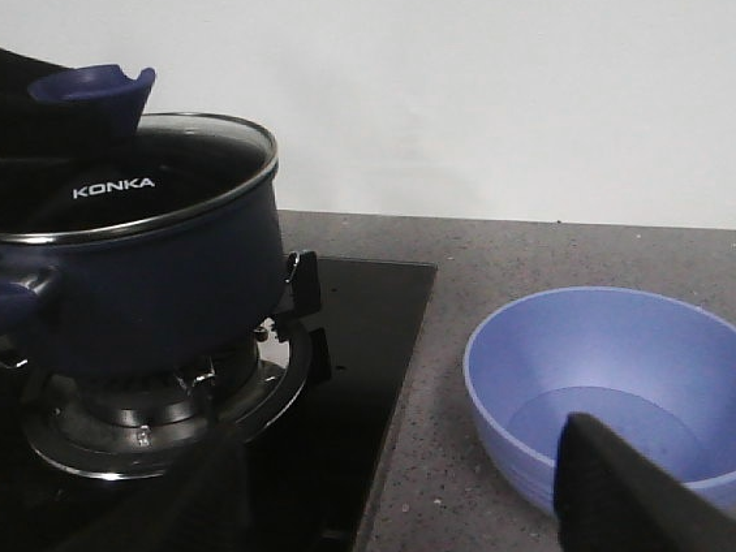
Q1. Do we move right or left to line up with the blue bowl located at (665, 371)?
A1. Right

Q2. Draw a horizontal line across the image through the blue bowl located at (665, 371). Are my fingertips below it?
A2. Yes

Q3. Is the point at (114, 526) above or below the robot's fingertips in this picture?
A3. Below

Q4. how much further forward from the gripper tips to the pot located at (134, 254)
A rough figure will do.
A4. 18 cm

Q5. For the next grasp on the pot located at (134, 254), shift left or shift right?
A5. Left

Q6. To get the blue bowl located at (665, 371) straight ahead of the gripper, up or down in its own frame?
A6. Down

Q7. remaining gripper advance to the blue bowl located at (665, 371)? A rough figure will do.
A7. 23 cm

